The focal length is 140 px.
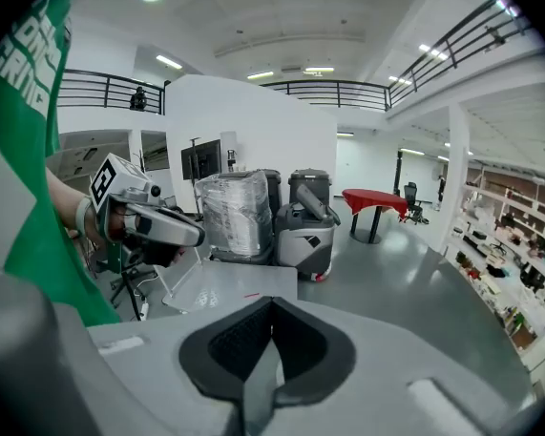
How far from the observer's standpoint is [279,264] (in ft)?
4.707

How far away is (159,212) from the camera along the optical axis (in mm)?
191

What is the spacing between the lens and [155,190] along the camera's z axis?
0.638ft

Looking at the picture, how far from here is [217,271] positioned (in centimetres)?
130.6

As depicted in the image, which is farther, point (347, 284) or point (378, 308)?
point (347, 284)

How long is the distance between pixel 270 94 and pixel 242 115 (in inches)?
25.52

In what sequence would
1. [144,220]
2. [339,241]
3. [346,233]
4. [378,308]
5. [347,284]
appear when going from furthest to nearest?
[346,233], [339,241], [347,284], [378,308], [144,220]

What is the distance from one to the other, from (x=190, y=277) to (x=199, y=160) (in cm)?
230.6

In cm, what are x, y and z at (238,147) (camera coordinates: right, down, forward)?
(-68.1, -141.4, 271.5)

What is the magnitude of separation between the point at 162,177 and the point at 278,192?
3.609 m

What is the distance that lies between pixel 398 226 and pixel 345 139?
3.398 meters

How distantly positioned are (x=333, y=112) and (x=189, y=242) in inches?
180.47

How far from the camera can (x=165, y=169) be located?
141.89 inches

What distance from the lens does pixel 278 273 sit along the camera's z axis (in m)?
1.275

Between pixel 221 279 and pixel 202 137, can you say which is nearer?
pixel 221 279

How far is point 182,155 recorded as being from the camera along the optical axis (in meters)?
2.820

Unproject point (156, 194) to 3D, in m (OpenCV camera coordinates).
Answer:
(-0.186, -0.041, 0.196)

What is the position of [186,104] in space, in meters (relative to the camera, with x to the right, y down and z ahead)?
(-1.982, -2.676, 2.632)

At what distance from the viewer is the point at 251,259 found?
1468 millimetres

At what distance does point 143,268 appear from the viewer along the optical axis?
4.849ft

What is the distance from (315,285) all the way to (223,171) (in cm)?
248.3

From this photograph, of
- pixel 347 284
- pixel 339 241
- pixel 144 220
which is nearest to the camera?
pixel 144 220

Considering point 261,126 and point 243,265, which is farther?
point 261,126
